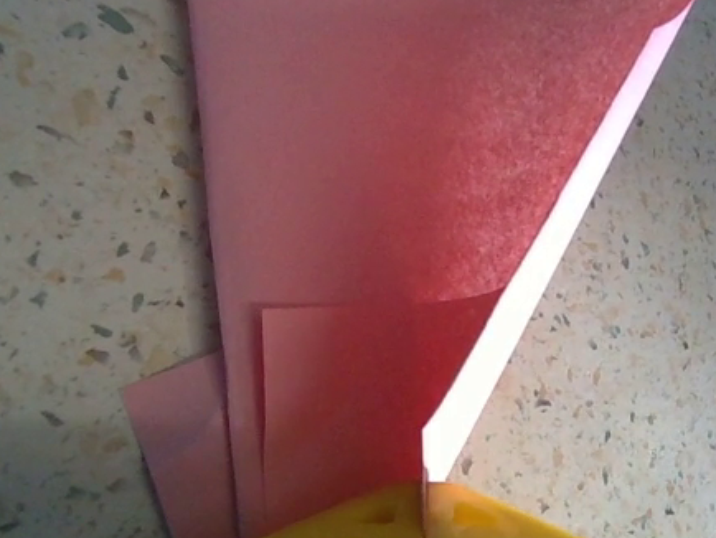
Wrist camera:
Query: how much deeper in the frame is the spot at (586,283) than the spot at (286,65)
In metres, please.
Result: approximately 0.031 m
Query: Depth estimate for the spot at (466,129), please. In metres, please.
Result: approximately 0.121 m
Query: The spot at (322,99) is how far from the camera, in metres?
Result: approximately 0.108 m
